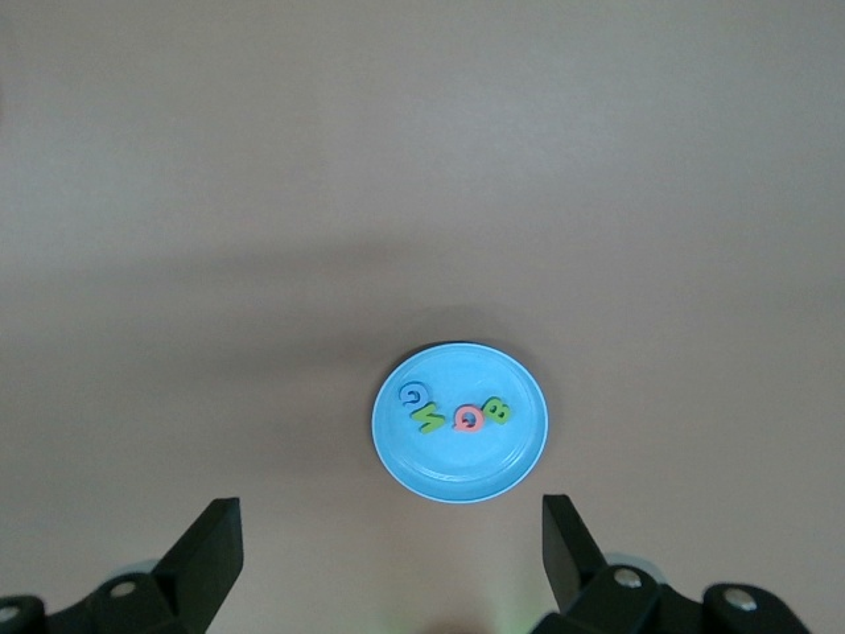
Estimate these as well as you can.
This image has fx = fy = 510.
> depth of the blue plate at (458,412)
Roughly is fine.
590 mm
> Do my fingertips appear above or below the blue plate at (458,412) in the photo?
below
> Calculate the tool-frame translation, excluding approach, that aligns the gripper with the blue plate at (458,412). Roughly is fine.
right 53 mm; down 97 mm
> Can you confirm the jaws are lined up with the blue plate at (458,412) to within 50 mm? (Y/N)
N
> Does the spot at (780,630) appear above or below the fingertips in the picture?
below
